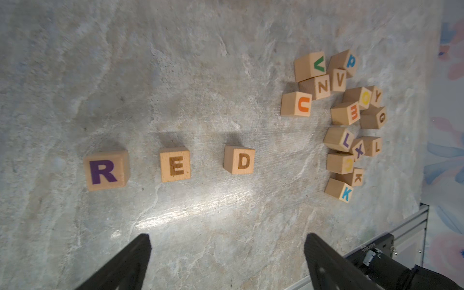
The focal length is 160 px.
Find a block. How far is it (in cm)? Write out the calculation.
Pixel: (107, 168)
Endpoints: (105, 152), (110, 188)
Span in pixels = sqrt((110 - 105)**2 + (188 - 152)**2) = 36 px
Actual span ~ 3.2 cm
Distance = focal length * actual span / span in pixels = 160 * 3.2 / 36 = 14.2 cm
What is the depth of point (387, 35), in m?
0.33
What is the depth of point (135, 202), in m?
0.19
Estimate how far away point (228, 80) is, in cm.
21.2
